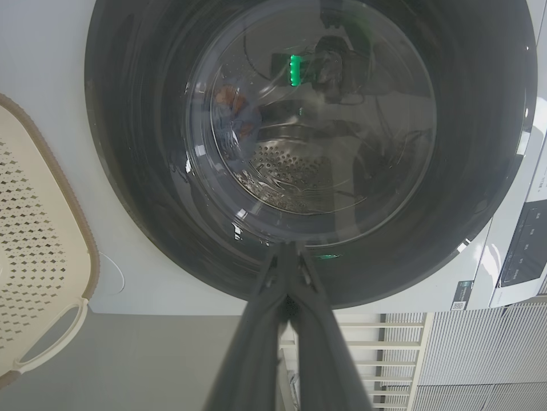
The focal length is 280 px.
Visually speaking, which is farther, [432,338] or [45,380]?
[432,338]

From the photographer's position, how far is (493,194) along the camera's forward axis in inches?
11.46

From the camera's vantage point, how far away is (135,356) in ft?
2.230

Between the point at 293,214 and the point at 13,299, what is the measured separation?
416mm

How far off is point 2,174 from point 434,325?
5.773ft

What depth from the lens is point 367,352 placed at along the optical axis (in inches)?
62.47

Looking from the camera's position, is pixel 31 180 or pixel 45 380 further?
pixel 45 380

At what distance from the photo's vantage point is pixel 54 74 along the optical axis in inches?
13.56

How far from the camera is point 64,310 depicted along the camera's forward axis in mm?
385

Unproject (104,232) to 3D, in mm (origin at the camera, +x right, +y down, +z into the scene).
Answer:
(-260, 43, 447)

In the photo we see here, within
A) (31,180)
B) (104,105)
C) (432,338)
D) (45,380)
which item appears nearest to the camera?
(104,105)

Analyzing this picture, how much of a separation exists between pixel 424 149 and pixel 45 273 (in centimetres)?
55.5

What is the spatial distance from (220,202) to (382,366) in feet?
5.550

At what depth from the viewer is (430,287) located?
0.404m

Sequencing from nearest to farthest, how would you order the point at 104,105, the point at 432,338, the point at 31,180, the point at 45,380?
the point at 104,105 < the point at 31,180 < the point at 45,380 < the point at 432,338

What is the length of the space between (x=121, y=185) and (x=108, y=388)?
50.0cm

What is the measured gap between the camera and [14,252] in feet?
1.406

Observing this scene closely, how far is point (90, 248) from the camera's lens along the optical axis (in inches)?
16.79

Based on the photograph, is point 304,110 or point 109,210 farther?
point 109,210

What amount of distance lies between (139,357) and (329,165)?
67.4cm

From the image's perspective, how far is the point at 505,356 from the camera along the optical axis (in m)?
1.436

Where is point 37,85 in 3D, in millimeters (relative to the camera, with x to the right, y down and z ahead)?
(-285, -145, 353)

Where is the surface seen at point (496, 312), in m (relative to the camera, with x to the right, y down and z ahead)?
(1.164, 0.559, 1.317)
